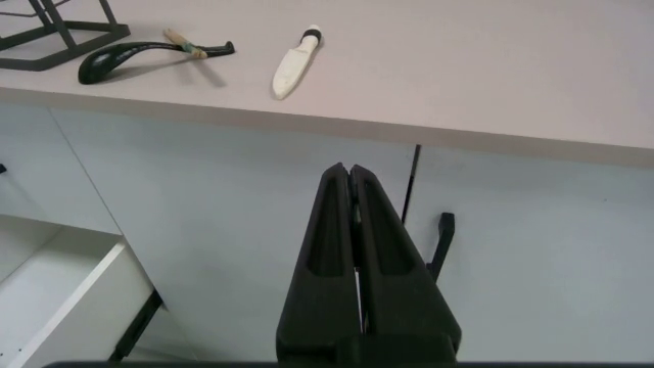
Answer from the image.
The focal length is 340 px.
Input: Guess how far the white knife at x=294, y=62 is from the lens. (in metres) Number only.
Output: 0.342
Input: Tell me the distance from the camera to point x=127, y=185. (in metres) Number only.
Output: 0.412
Input: how far between the white knife at x=294, y=62 and the black spoon at x=122, y=59
(in metres) Number only.
Output: 0.179
Input: How far is the black spoon at x=122, y=59 from where the picture was taken? (in metres) Number only.
Output: 0.344
Input: is point x=312, y=58 further away than 0.2m from cam
Yes or no?
Output: yes
Input: Depth to point x=78, y=54, please. (in metres) Number only.
Output: 0.402
Input: How far is point x=127, y=185 to point x=312, y=58? (in metres) Number only.
Output: 0.273
Input: What is the distance between the camera and point x=239, y=291? (in metres) Number only.
Output: 0.536
